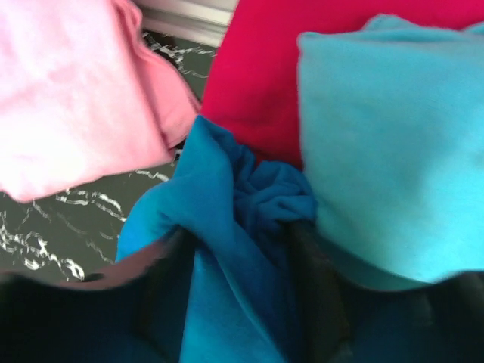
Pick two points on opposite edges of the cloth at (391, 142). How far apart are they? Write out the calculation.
Real size ≈ 10.7 cm
Opposite edges: (391, 16), (391, 273)
Apparent size = 273 - 16 = 257 px
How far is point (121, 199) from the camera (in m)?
0.26
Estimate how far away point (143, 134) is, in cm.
21.6
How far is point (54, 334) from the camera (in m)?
0.04
